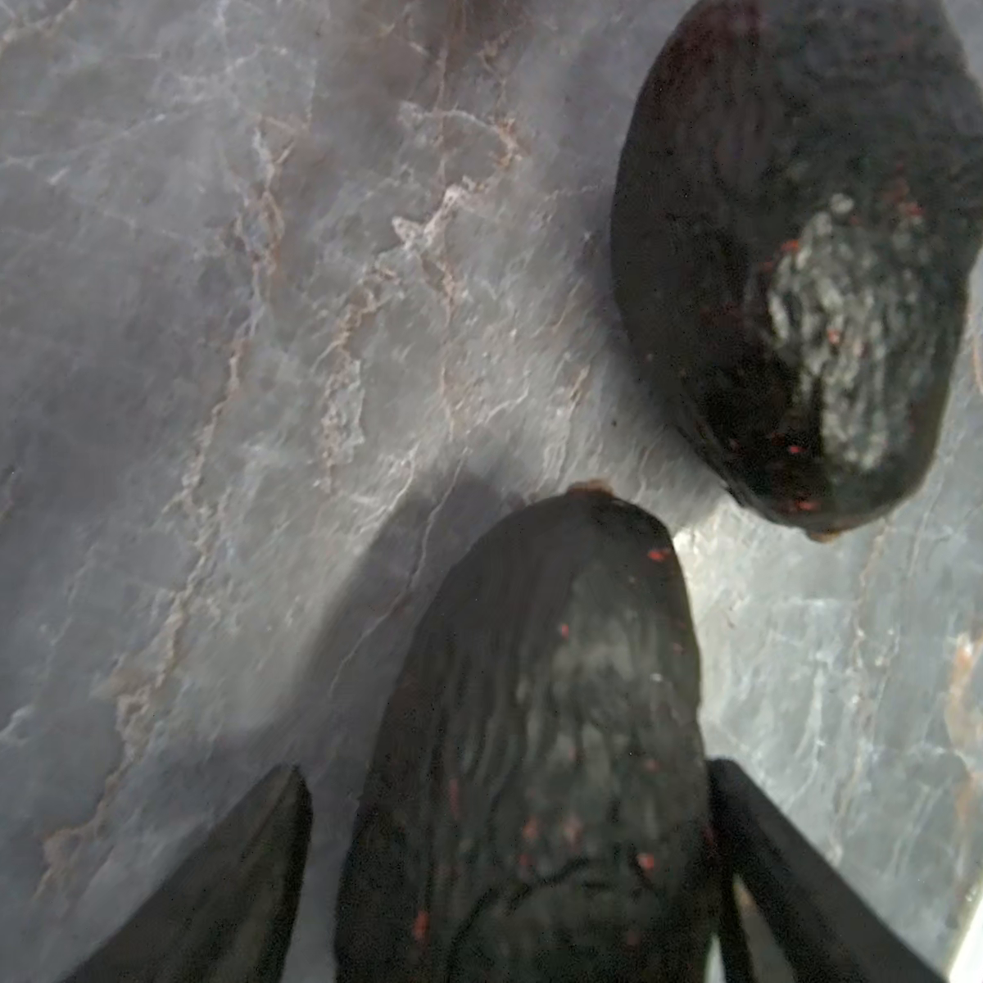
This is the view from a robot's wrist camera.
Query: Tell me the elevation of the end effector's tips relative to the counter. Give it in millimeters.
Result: 18 millimeters.
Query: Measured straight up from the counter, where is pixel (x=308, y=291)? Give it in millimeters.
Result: 0 millimeters.
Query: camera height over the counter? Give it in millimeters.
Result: 115 millimeters.
